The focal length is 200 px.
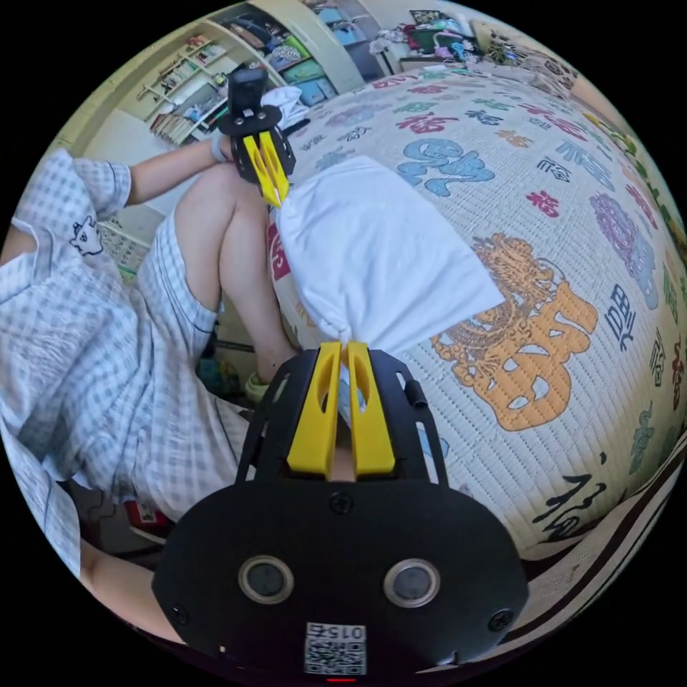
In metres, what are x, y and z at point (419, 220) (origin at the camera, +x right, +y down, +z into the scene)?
(0.084, -0.145, 0.190)

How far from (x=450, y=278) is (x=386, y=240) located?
77 millimetres

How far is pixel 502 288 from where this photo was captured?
0.149 metres

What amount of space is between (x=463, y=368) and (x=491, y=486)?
113 mm

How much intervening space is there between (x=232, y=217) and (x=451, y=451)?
1.423 ft

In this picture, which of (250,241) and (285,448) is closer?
(285,448)

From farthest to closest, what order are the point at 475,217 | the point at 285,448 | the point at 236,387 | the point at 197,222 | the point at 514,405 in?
the point at 236,387
the point at 197,222
the point at 475,217
the point at 514,405
the point at 285,448

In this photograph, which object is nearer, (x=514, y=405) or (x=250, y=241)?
(x=514, y=405)

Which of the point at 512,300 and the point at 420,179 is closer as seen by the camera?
the point at 512,300

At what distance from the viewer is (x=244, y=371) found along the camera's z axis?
945mm

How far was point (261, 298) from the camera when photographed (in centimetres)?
33.6

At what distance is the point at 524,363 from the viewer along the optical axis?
0.436ft

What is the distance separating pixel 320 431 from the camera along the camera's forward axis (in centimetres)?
6.9

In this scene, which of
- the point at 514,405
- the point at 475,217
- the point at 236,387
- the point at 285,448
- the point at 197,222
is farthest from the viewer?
the point at 236,387

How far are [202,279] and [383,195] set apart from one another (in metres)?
0.309

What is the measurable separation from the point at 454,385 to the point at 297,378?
0.134 meters

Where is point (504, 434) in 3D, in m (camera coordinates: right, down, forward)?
(0.137, 0.072, 0.130)

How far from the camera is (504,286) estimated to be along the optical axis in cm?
14.9

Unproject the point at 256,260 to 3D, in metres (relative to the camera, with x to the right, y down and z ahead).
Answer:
(-0.152, -0.151, 0.309)

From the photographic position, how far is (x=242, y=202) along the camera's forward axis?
26.4 centimetres

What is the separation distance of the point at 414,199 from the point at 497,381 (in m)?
0.223

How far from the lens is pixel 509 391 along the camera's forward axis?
0.136 metres

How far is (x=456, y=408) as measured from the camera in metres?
0.151
